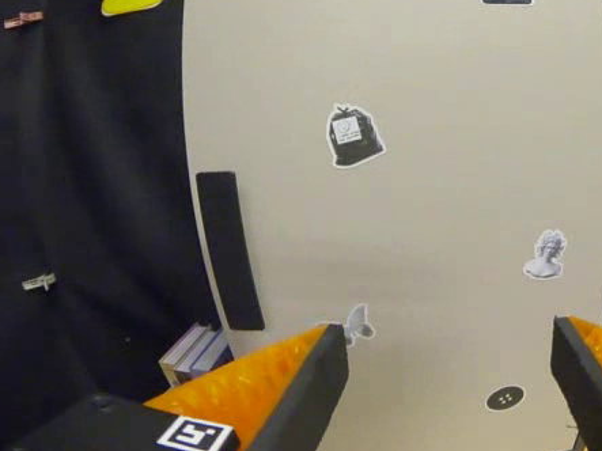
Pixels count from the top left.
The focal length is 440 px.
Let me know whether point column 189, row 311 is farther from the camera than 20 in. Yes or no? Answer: Yes.
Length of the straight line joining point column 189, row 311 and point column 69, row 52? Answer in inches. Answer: 27.6 in.
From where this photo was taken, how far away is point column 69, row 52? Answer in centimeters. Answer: 85.3 cm.
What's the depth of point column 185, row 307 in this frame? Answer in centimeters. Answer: 98.5 cm.
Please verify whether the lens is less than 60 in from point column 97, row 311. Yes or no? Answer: Yes.
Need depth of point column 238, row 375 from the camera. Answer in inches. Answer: 5.3 in.
